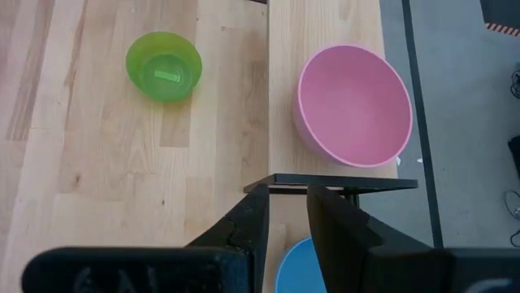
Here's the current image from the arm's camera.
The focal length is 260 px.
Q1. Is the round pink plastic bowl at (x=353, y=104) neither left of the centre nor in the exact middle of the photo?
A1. yes

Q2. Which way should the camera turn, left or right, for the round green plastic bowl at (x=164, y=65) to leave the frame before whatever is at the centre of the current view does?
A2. right

